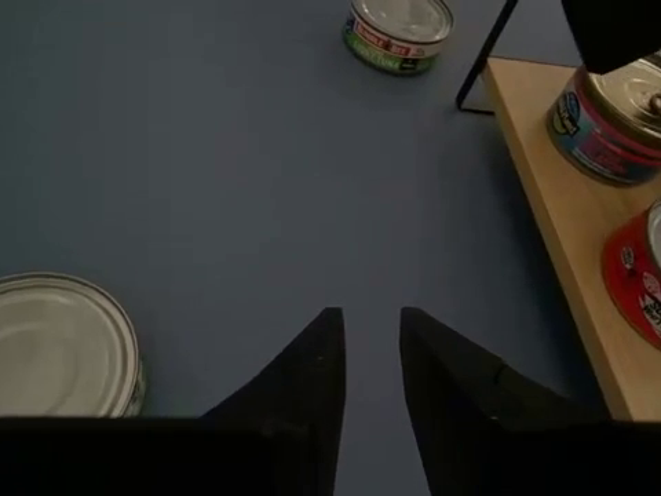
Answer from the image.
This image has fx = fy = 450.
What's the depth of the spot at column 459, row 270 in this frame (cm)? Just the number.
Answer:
27.7
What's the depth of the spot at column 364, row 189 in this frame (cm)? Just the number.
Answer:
29.5
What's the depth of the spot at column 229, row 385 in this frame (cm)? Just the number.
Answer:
21.5
